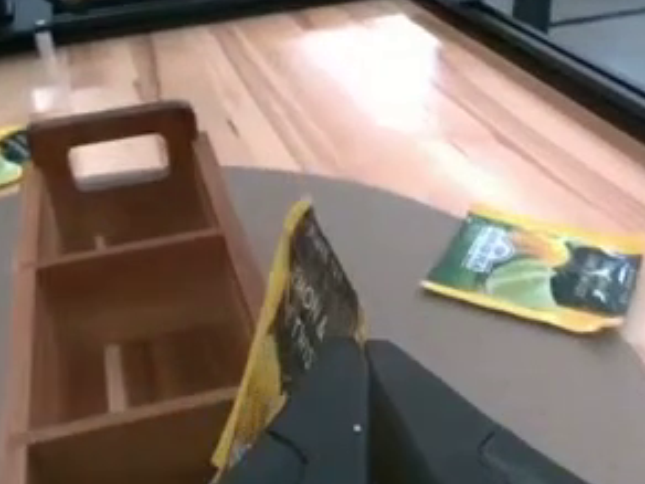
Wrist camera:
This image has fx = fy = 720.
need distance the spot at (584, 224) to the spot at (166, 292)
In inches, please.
approximately 7.6 in
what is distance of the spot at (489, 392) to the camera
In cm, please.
approximately 24.7 cm
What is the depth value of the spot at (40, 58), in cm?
approximately 54.7 cm
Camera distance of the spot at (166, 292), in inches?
approximately 10.0 in
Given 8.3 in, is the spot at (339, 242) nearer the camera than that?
no
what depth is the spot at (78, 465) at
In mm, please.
approximately 178 mm
